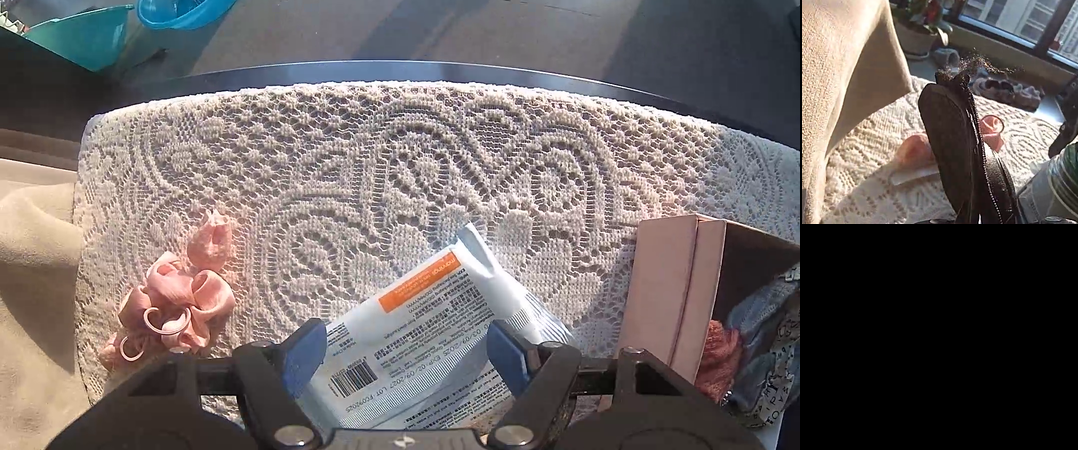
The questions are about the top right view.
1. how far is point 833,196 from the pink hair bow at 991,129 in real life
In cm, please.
Estimated: 16.0 cm.
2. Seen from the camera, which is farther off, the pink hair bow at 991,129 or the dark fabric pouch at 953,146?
Probably the pink hair bow.
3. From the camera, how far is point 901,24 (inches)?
I'd say 66.9 in.
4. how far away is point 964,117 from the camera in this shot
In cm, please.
10.3 cm.
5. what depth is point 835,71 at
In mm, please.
About 127 mm.
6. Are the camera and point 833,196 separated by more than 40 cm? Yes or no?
No
